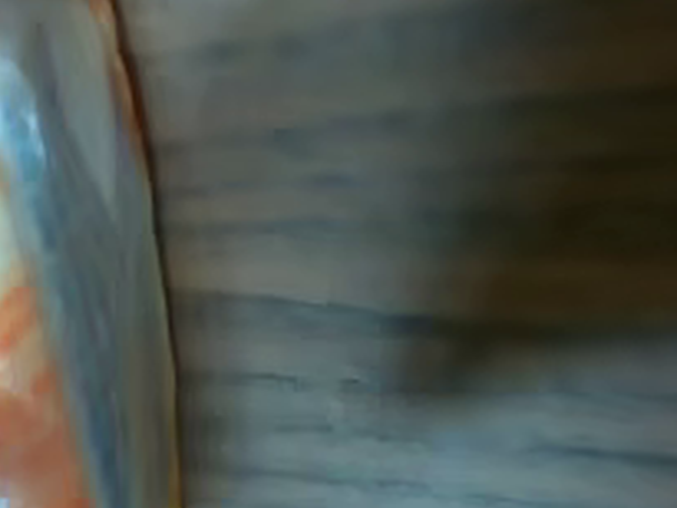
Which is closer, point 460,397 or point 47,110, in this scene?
point 47,110

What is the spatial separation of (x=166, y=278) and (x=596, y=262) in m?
0.041

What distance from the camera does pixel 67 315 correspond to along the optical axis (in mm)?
89

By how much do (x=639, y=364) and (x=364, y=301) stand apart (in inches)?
1.01

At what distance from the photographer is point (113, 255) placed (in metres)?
0.098

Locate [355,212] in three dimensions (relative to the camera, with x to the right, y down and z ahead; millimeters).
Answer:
(1, -4, 105)

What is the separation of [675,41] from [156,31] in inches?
1.72

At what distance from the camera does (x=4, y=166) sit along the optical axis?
8.2 cm

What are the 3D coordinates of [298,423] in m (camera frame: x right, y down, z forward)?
(-0.005, 0.018, 0.115)

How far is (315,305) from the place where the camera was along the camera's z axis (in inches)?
4.31

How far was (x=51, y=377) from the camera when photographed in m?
0.089

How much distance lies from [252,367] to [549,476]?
32mm

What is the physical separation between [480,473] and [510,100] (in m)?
0.039

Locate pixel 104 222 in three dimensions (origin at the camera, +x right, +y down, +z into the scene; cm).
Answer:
(-2.1, -0.3, 9.6)

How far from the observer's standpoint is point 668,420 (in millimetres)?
109

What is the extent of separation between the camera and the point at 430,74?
9.9cm

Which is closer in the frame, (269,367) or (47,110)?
(47,110)

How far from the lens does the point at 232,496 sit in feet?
0.397

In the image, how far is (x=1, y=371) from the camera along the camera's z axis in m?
0.087

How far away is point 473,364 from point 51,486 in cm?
4.3
